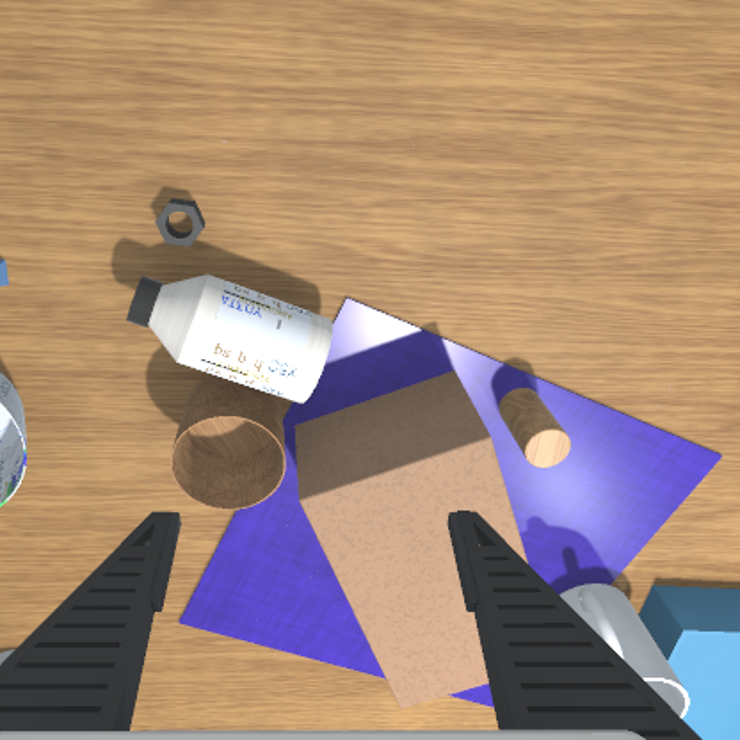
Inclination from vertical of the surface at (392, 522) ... 90°
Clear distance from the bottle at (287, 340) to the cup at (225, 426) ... 0.3 inches
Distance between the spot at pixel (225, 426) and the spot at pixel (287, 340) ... 4.3 inches
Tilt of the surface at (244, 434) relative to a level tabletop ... 0°
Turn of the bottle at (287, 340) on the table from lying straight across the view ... 25°
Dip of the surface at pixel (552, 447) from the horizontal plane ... 0°
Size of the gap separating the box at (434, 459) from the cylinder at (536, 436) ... 0.9 inches
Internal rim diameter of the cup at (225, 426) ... 2.8 inches
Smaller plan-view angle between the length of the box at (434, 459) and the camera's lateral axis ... 72°
